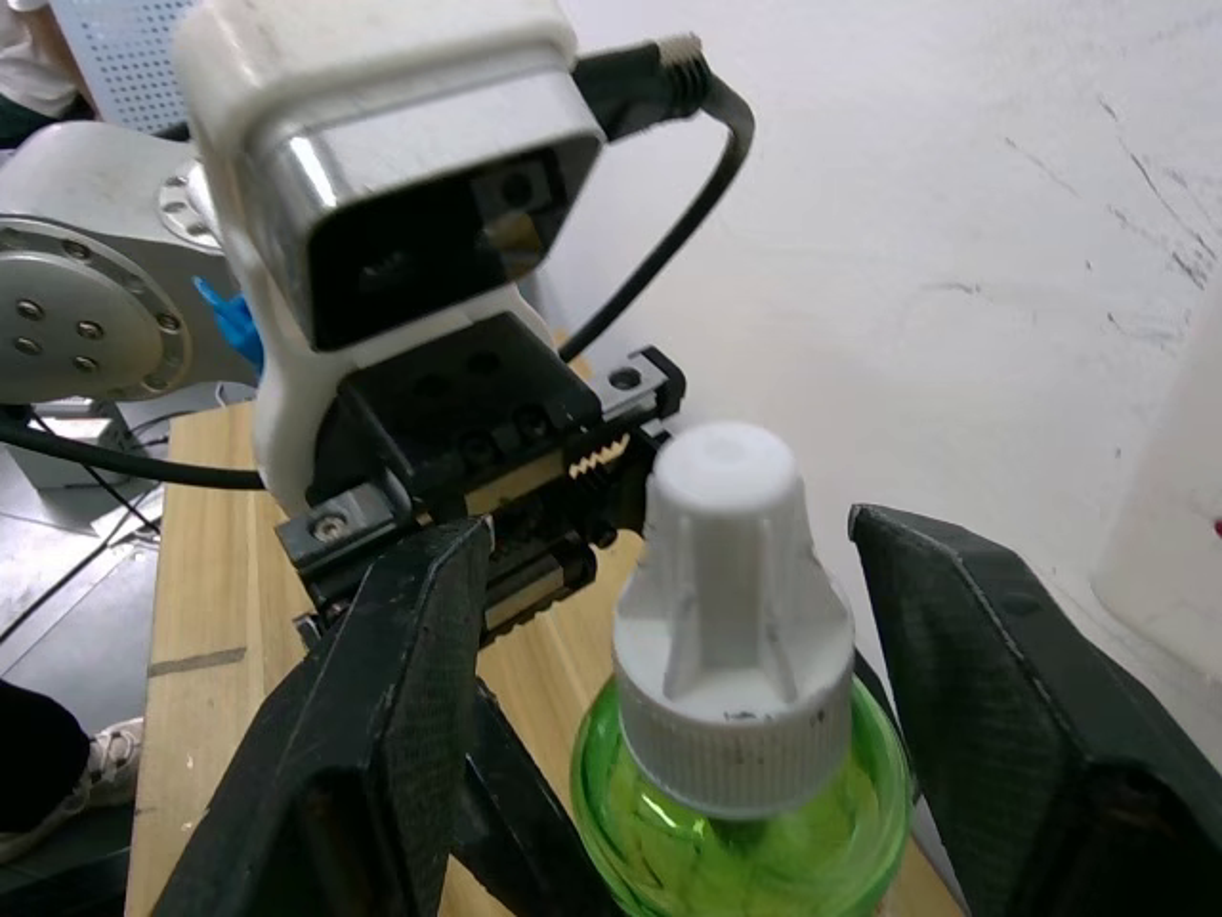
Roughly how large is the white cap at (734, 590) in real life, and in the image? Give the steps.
Actual size ≈ 4.6 cm
Edges: (734, 423), (734, 818)
Size in the image = 818 - 423 = 395 px
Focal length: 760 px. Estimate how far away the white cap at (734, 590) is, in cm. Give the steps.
Depth = focal length × actual size / size in the image = 760 × 4.6 / 395 = 8.9 cm
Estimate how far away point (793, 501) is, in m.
0.083
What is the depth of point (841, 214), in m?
0.292
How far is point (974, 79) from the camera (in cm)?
21.7
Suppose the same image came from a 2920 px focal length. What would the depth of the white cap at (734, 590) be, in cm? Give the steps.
Depth = focal length × actual size / size in the image = 2920 × 4.6 / 395 = 34.0 cm
